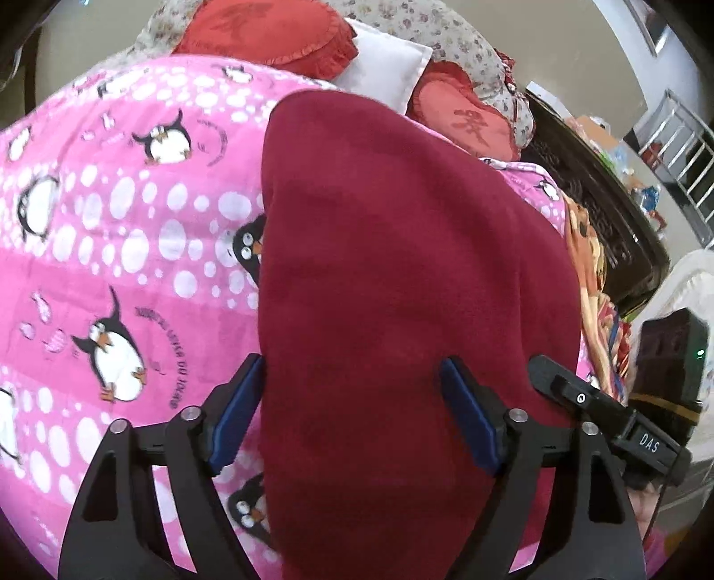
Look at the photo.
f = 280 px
At what distance from the camera does the spot at pixel 242,176 appear, in cm? Reply in plain English.
The distance from the camera to the spot at pixel 242,176 comes out to 14.4 cm.
Which sits closer to the camera, the spot at pixel 518,157 or the spot at pixel 278,123, in this frame? Reply in plain English.
When the spot at pixel 518,157 and the spot at pixel 278,123 are compared by distance to the camera, the closer is the spot at pixel 278,123.
Estimate the camera's range to the spot at pixel 506,96. Report lengths in cm. Reply in plain English.
From the lens, the spot at pixel 506,96 is about 67.7 cm away.
